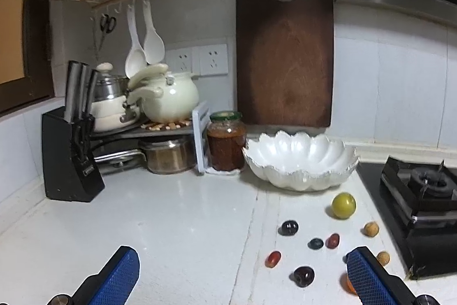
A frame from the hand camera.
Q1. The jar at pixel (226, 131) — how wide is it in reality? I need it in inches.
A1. 3.7 in

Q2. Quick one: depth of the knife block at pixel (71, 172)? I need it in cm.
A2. 49.3 cm

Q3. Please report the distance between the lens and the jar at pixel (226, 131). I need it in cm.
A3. 61.4 cm

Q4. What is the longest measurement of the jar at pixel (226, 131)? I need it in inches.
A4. 6.0 in

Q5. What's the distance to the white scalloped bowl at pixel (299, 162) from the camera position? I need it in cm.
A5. 68.3 cm

